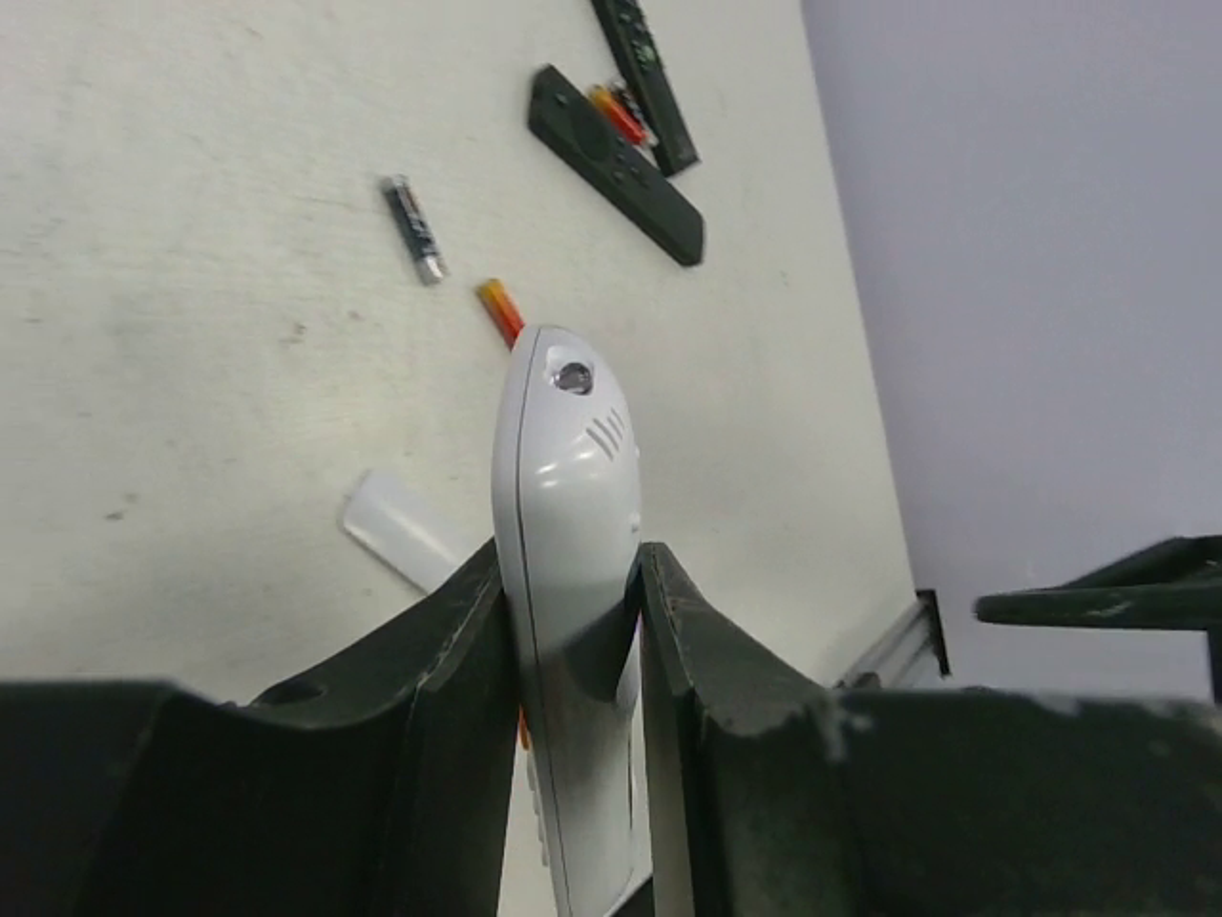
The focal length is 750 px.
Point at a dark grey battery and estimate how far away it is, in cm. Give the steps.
Position in the image: (409, 218)
Endpoints: (391, 176), (437, 281)
Size in the image = sqrt((437 - 391)^2 + (281 - 176)^2) = 115 px
Physical size ≈ 4.3 cm
Depth = focal length * physical size / size in the image = 750 * 4.3 / 115 = 28.0 cm
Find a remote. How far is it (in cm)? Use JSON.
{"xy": [562, 119], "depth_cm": 37.6}
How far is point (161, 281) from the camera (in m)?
0.222
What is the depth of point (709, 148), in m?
0.535
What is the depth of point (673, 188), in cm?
45.4
